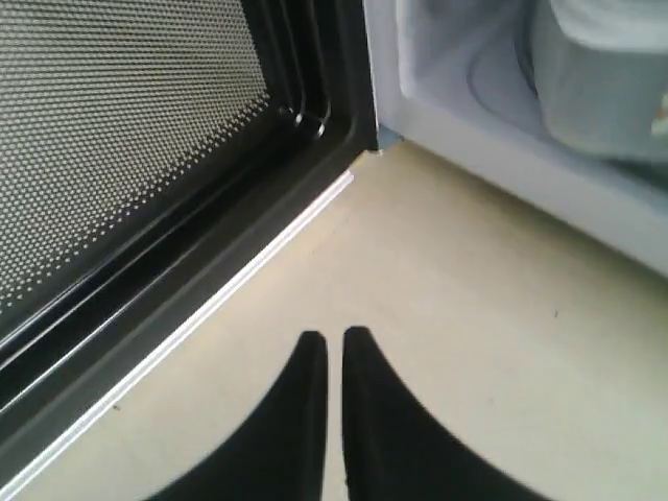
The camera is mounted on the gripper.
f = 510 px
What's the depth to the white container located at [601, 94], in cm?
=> 19.4 cm
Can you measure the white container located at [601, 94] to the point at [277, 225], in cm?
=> 16.7 cm
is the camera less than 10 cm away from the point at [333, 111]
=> No
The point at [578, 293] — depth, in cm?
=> 25.9 cm
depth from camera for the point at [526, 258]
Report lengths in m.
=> 0.275 m
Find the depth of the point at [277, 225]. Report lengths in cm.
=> 28.5 cm
